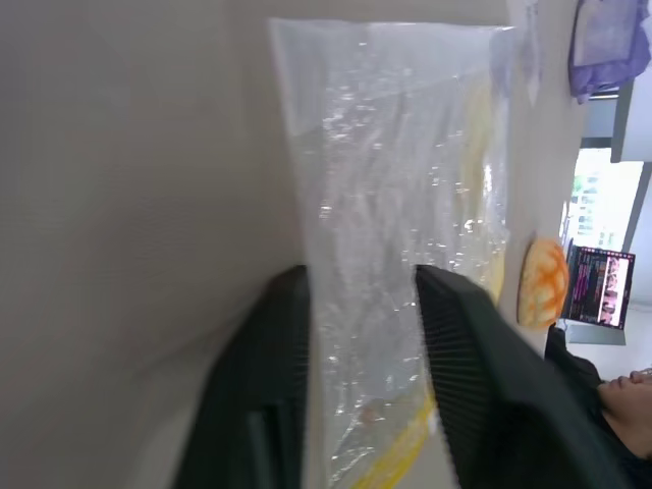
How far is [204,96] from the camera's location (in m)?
0.073

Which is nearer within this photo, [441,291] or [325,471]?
[441,291]

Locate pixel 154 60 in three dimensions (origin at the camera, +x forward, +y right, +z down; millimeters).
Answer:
(65, -28, -31)

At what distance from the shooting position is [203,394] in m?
0.073

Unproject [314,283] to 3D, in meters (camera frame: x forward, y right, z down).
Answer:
(0.104, -0.003, 0.009)

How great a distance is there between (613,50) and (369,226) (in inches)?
18.89

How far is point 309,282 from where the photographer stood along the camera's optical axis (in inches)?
3.82

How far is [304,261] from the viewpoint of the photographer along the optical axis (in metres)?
0.100

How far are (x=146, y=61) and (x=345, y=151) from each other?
54mm

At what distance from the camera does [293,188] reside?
90 mm

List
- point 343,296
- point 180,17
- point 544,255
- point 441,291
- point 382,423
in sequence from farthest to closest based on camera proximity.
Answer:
point 544,255 > point 382,423 > point 343,296 > point 441,291 > point 180,17

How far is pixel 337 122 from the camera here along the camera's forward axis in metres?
0.100

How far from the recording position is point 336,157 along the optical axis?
10.3cm

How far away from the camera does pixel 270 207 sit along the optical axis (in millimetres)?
86

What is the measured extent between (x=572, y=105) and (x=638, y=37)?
0.087m

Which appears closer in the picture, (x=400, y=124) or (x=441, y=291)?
(x=441, y=291)

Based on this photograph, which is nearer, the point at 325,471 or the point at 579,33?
the point at 325,471

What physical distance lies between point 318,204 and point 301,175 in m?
0.010

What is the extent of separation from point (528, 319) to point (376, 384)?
31.2cm

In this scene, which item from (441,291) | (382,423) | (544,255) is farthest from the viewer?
(544,255)

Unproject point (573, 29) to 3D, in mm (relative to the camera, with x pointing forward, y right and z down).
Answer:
(378, 237, -211)

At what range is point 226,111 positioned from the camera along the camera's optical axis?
7.7 cm
